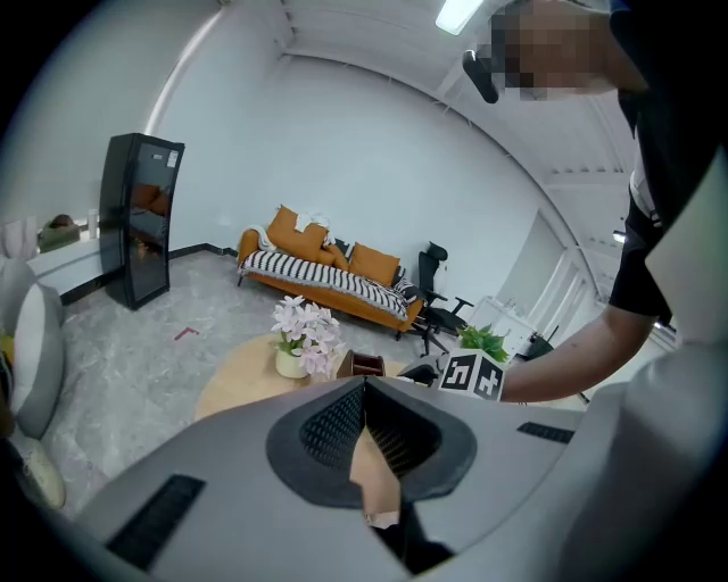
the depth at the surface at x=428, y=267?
Seen from the camera, the surface at x=428, y=267 lies at a depth of 1.865 m.

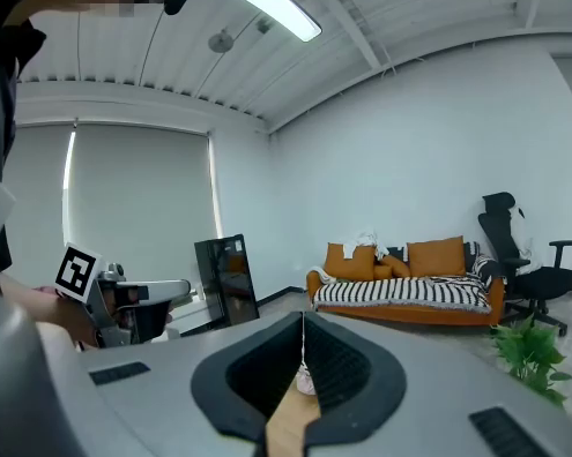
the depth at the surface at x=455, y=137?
Seen from the camera, the surface at x=455, y=137 lies at a depth of 1.100 m.

